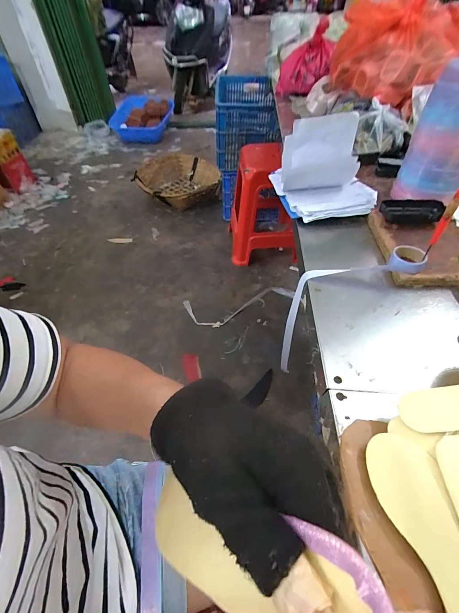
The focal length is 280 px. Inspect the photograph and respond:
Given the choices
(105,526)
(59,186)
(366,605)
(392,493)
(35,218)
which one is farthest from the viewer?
(59,186)

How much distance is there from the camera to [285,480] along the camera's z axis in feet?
0.38

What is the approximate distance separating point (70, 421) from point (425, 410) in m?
0.36

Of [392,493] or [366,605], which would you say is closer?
[366,605]

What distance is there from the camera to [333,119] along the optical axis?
567 mm

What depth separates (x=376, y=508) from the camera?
10.09 inches

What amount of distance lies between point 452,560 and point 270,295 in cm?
125.0

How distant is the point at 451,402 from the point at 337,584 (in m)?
0.27

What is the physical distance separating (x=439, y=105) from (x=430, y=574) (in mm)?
627

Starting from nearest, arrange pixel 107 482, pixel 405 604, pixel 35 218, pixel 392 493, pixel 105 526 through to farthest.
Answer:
pixel 405 604 < pixel 392 493 < pixel 105 526 < pixel 107 482 < pixel 35 218

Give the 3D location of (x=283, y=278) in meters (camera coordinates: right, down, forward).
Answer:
(0.272, -0.134, 1.478)

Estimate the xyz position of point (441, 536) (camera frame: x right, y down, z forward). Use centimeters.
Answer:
(17.6, 19.3, 22.8)

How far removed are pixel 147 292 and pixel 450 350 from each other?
1318 millimetres

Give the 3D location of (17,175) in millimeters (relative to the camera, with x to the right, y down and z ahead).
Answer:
(-1662, -1007, 2209)

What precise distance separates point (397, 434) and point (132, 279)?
4.739 ft

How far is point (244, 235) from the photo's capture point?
150.1 centimetres

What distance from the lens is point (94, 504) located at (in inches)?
11.78

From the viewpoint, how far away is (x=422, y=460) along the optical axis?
10.46 inches

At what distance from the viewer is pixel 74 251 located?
170.0 cm

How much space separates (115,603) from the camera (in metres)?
0.24

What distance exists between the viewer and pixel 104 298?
1.48 meters

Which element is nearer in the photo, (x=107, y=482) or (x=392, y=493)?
(x=392, y=493)

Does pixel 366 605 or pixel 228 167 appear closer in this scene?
pixel 366 605
